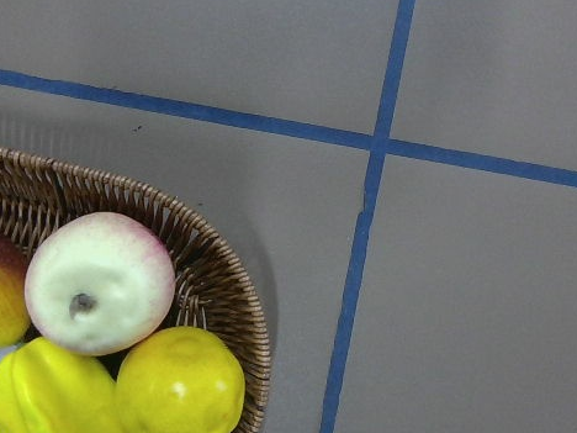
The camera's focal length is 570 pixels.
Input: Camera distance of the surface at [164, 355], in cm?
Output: The surface at [164, 355] is at a depth of 31.9 centimetres.
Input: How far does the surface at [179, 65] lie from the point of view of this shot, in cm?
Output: In this image, the depth of the surface at [179, 65] is roughly 37.0 centimetres.
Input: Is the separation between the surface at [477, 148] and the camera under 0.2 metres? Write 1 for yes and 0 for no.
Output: 0
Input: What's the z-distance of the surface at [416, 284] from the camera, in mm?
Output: In this image, the depth of the surface at [416, 284] is roughly 378 millimetres.
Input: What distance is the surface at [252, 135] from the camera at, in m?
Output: The camera sees the surface at [252, 135] at a depth of 0.373 metres.
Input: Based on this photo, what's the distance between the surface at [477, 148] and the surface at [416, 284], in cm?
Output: The distance separating the surface at [477, 148] and the surface at [416, 284] is roughly 9.7 centimetres.
